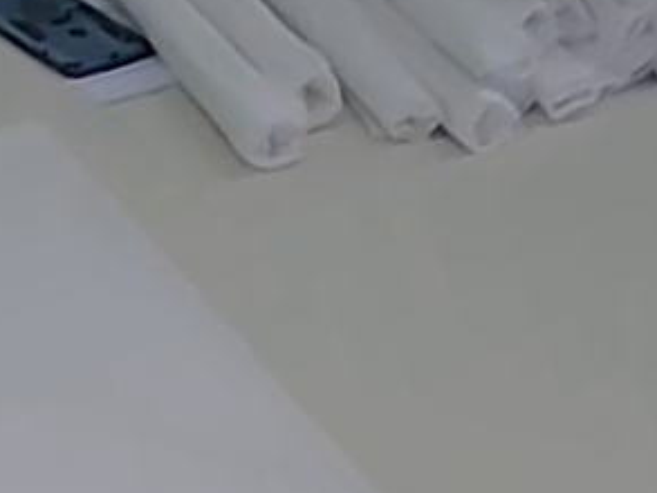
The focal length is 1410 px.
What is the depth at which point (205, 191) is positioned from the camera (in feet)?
2.987

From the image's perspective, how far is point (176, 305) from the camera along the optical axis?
78.5 cm

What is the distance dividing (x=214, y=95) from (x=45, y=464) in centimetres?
28.8

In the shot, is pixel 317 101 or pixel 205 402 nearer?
pixel 205 402

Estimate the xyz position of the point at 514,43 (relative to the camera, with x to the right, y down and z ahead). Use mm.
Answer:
(126, -136, 962)

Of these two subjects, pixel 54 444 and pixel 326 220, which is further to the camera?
pixel 326 220

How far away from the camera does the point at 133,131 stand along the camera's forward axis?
931 millimetres

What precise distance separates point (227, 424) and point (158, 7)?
383mm

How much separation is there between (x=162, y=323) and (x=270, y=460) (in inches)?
3.96

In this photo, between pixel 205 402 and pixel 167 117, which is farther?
pixel 167 117

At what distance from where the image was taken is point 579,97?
99.9 centimetres

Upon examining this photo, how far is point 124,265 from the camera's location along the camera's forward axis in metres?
0.799

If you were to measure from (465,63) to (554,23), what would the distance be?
3.19 inches

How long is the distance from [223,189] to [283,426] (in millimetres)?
213

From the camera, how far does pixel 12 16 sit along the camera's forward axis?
1.027 meters

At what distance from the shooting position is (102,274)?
0.799m

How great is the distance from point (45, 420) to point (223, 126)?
24.1cm

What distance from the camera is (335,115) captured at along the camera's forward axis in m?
0.944

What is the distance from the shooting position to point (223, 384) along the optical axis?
76.8 cm

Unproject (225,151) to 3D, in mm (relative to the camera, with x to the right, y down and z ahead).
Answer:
(-67, -61, 923)

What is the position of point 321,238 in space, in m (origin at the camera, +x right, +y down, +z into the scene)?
(-0.004, -0.005, 0.963)
